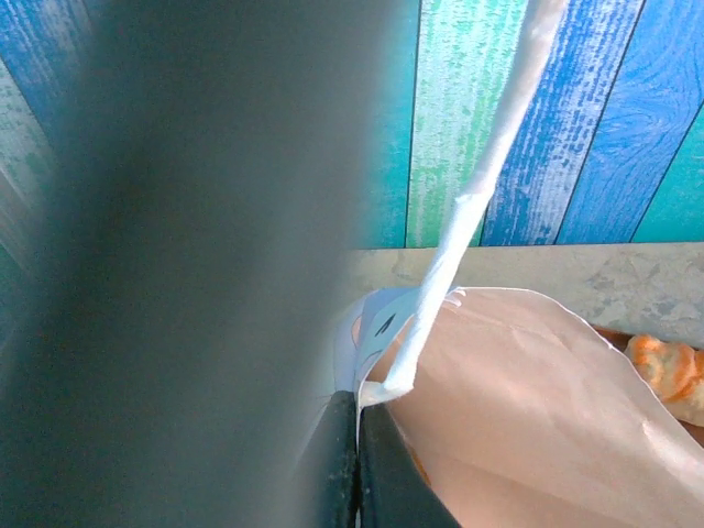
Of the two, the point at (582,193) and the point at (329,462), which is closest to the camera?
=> point at (329,462)
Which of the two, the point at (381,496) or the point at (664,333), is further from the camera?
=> point at (664,333)
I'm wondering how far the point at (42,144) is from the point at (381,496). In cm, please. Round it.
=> 54
